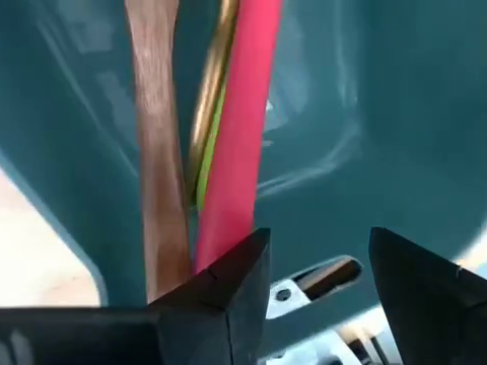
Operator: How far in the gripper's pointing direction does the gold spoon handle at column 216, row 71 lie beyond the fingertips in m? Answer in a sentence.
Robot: To be level with the gold spoon handle at column 216, row 71, the gripper must still advance 0.019 m.
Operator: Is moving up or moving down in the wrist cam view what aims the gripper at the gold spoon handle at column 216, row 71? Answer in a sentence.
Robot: In my own camera frame, to point at the gold spoon handle at column 216, row 71 I have to go up.
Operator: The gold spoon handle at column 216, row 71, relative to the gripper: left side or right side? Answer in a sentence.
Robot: The side of the gripper that the gold spoon handle at column 216, row 71 is on is the left.
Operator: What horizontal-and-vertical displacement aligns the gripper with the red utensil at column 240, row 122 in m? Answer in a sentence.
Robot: Before approaching the red utensil at column 240, row 122, the arm must first move 0.023 m left and 0.040 m up.
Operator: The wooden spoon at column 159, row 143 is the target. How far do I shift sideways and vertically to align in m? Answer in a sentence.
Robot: Lining up the fingers on the wooden spoon at column 159, row 143 means moving them 0.048 m left and 0.033 m up.
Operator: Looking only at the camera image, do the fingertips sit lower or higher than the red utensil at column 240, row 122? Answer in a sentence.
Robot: The fingertips are lower in the camera image.
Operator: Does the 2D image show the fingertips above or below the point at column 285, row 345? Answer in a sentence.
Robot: In the 2D image, the fingertips are above the point at column 285, row 345.
